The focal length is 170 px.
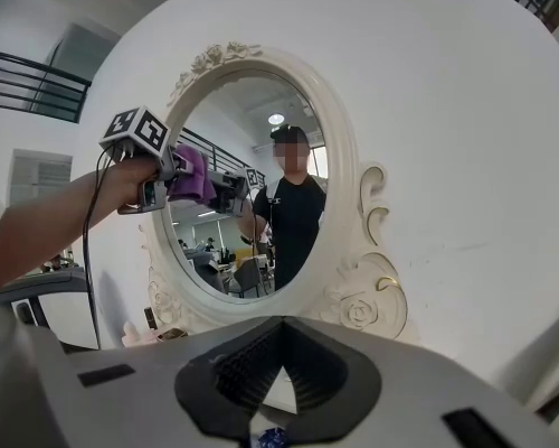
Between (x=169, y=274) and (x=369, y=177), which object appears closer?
(x=369, y=177)

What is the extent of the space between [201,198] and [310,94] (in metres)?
0.30

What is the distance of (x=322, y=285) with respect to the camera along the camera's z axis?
0.26 metres

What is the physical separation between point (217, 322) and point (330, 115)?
0.45 m

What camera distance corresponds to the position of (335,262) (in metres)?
0.25

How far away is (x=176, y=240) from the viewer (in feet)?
1.39

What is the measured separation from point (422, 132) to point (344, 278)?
267mm

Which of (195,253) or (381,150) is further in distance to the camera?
(195,253)

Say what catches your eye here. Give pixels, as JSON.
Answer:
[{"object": "mirror", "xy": [245, 185]}]

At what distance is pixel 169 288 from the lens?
0.38 metres

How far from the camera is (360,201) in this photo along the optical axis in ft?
0.77

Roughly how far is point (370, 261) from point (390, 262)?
32 mm

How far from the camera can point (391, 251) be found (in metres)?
0.23

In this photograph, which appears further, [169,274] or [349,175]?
[169,274]

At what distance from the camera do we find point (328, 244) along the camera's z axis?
0.818ft

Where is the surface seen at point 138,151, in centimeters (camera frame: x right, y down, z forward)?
(-21.1, -11.1, 20.3)

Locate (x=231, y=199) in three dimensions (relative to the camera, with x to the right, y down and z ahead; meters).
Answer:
(-0.120, -0.062, 0.421)

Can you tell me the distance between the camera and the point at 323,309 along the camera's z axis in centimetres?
26.1
